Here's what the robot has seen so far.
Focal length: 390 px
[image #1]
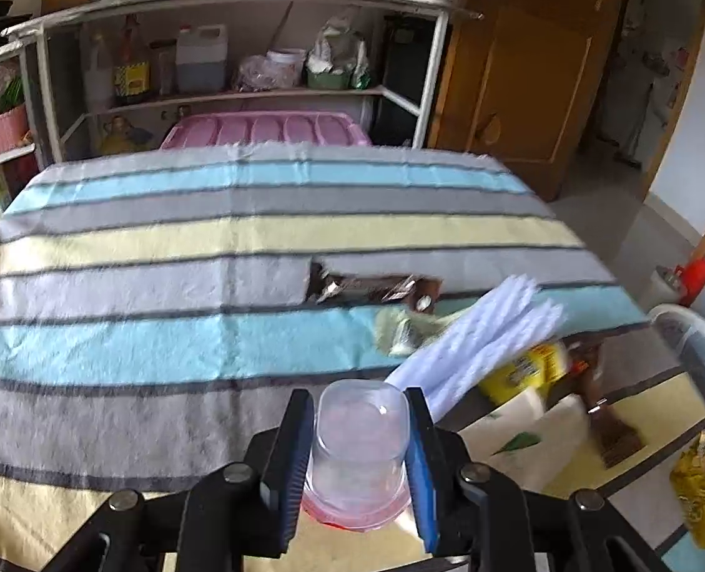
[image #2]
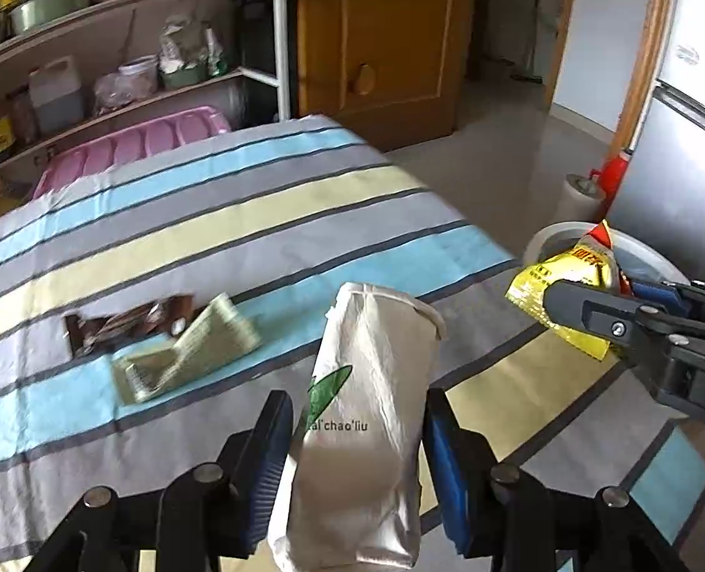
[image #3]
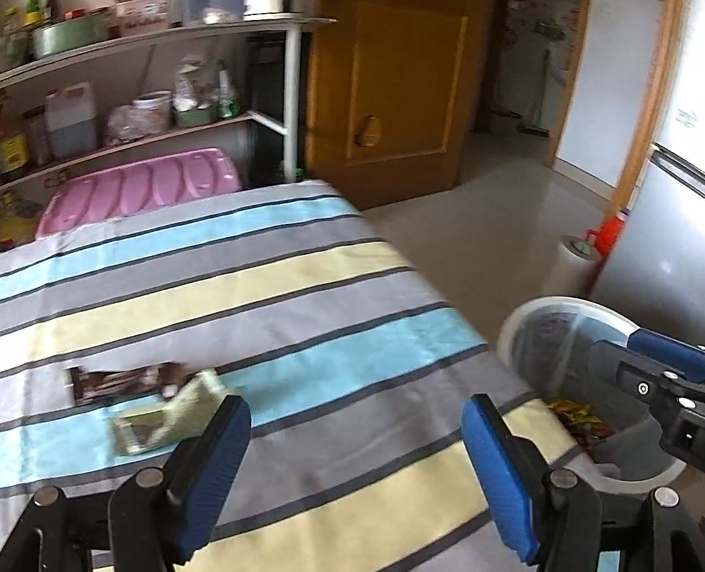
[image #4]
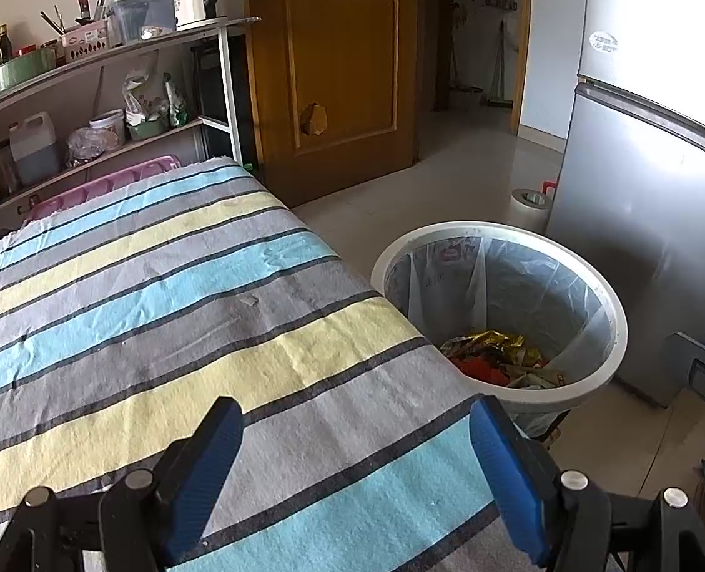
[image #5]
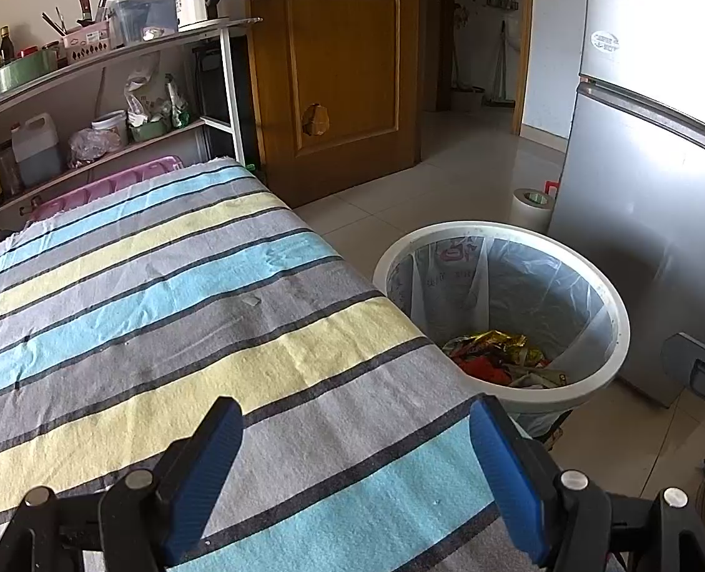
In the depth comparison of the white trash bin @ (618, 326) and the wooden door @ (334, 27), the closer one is the white trash bin.
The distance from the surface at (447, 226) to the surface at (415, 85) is 53.9 in.
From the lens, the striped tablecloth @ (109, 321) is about 9.4 in away.
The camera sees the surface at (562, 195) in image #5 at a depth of 28.1 in.
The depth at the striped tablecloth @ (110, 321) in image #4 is 9.3 in.
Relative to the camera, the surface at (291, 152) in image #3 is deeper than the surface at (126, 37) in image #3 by 17.3 in.
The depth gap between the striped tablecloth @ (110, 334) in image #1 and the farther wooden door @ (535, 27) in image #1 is 31.6 in.
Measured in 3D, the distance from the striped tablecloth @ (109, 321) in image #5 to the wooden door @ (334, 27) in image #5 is 51.0 in.
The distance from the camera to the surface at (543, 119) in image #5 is 83.9 in.
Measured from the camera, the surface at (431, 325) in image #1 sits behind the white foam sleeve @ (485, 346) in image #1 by 1.5 in.
